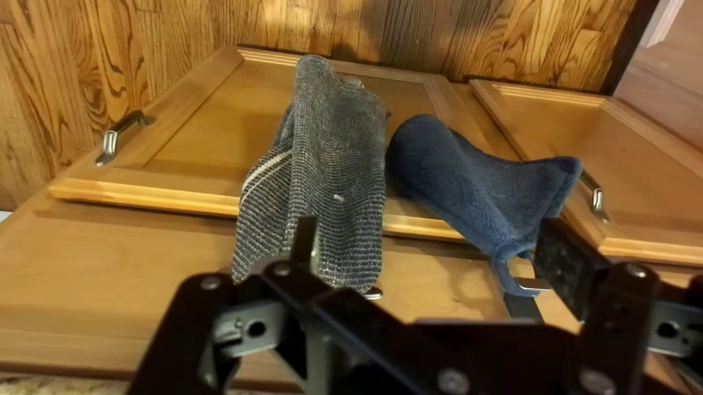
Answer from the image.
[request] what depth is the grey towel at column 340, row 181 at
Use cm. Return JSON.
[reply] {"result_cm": 35}
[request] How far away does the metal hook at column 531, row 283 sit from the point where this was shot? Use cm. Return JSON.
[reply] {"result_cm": 29}
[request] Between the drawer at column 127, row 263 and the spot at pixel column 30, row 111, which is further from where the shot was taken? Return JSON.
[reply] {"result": "spot at pixel column 30, row 111"}
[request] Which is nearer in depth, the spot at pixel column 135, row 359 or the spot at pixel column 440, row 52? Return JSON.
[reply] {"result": "spot at pixel column 135, row 359"}
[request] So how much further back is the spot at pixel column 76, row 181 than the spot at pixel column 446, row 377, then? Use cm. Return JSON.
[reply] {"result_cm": 31}
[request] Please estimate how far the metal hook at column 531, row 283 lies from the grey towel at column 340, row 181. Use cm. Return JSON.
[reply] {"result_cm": 17}
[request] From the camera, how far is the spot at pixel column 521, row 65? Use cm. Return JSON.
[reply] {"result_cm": 100}
